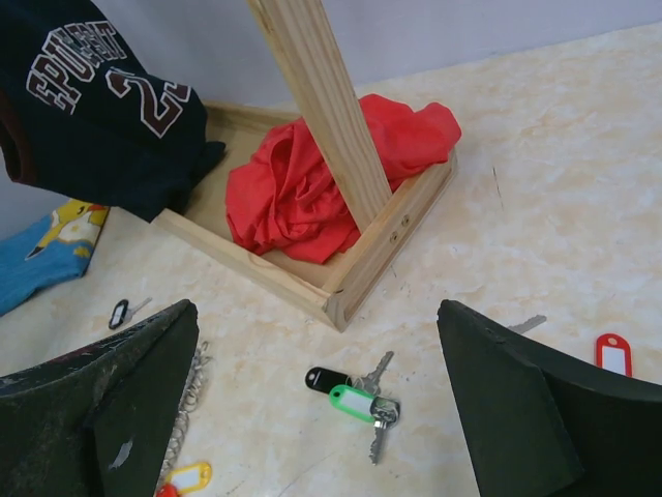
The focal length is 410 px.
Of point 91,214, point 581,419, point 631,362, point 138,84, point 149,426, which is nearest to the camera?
point 581,419

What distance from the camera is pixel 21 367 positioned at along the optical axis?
56.1cm

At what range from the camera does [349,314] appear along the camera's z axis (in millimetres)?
396

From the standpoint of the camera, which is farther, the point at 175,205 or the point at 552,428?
the point at 175,205

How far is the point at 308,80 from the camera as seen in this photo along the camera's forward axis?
288mm

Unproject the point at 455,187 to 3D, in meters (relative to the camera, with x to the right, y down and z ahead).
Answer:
(0.141, -0.072, 0.458)

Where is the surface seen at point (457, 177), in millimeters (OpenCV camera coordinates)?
(146, -86, 466)

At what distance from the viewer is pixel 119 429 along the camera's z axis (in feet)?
0.298

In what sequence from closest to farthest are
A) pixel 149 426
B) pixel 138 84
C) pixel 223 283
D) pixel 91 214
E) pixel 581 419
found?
pixel 581 419
pixel 149 426
pixel 223 283
pixel 138 84
pixel 91 214

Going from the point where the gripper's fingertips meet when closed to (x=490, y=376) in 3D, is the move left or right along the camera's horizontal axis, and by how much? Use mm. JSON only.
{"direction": "right", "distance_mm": 45}

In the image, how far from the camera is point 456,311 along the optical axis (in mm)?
130

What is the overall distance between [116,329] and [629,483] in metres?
0.576

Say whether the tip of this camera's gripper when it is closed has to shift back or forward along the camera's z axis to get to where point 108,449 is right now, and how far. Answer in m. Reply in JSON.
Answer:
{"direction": "back", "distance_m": 0.063}

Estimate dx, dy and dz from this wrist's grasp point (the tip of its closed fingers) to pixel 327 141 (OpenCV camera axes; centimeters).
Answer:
(0.1, -10.8, 17.5)

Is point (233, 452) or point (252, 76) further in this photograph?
point (252, 76)

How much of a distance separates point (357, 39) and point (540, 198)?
382 millimetres

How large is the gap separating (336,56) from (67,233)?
60.5cm

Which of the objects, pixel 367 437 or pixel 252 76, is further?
pixel 252 76

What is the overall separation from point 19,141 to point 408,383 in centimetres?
48.1

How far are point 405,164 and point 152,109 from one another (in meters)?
0.391

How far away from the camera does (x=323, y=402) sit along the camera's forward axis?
1.195 ft

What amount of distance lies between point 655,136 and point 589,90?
10.5 centimetres

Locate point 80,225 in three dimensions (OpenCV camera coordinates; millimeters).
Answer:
(-430, -46, 688)

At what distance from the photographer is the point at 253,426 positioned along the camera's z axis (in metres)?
0.375

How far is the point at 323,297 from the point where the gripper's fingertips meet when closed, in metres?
0.219

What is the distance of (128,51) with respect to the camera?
63.5cm

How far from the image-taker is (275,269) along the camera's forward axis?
1.347 feet
